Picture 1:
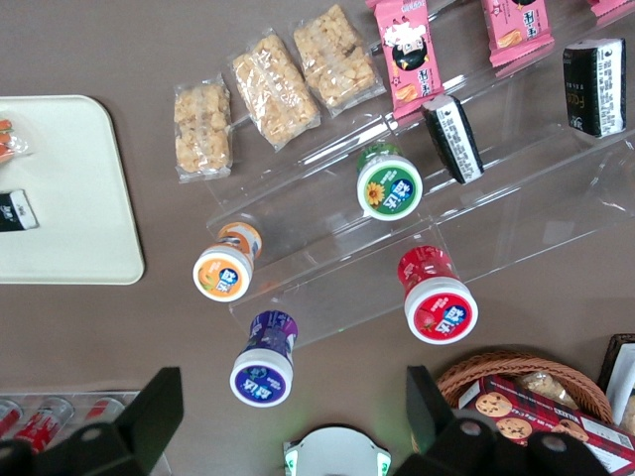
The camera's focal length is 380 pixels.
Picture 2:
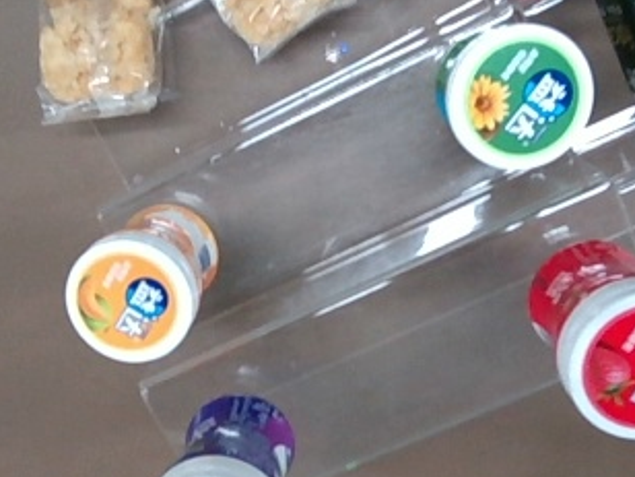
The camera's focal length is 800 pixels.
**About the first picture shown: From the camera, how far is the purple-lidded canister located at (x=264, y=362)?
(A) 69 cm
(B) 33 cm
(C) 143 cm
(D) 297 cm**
(B) 33 cm

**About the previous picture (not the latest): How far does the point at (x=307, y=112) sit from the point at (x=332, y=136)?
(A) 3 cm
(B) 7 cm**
(B) 7 cm

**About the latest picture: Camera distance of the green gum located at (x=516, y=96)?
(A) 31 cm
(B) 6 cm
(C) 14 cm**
(A) 31 cm

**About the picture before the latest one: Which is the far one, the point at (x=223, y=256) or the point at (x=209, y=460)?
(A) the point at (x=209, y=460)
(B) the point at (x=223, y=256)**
(A) the point at (x=209, y=460)

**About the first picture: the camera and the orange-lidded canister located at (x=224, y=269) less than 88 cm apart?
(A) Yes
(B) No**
(A) Yes

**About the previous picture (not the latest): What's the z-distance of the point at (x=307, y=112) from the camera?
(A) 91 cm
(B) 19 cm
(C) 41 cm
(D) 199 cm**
(C) 41 cm

